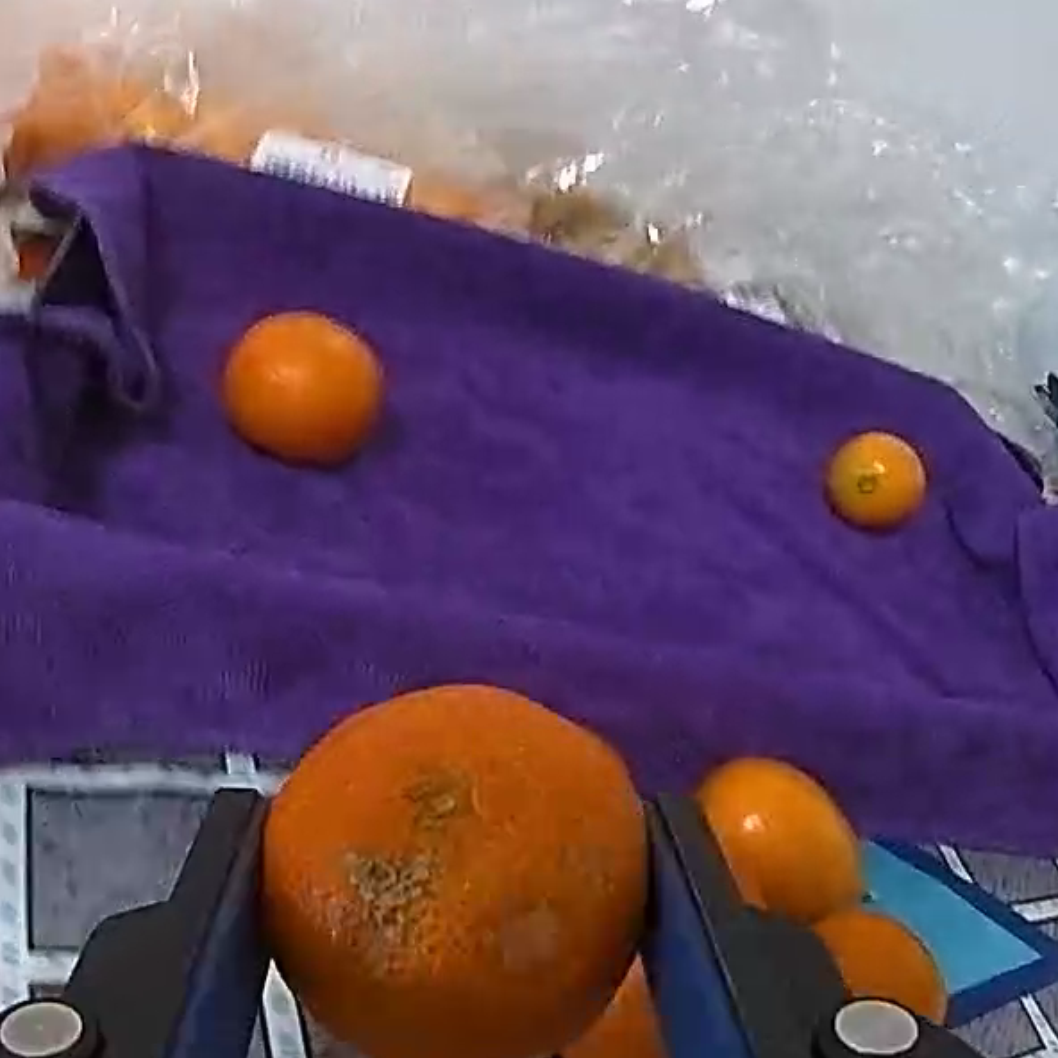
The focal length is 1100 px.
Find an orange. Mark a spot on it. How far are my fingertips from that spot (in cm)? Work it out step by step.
Where the fingertips would meet: at (457, 821), depth ≈ 13.1 cm
Orange: at (456, 851), depth ≈ 9.9 cm
Ahead = object depth - fingertip depth = 9.9 - 13.1 = -3.2 cm
Right of the fingertips ≈ 0.0 cm
Down from the fingertips ≈ -0.6 cm
Straight-line distance = sqrt(ahead^2 + right^2 + down^2) = sqrt((-3.2)^2 + 0.0^2 + (-0.6)^2) = 3.3 cm
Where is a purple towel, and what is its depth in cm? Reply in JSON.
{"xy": [29, 545], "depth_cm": 16.9}
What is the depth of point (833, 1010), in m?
0.077
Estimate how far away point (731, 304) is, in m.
0.387
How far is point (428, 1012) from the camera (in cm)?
9.5
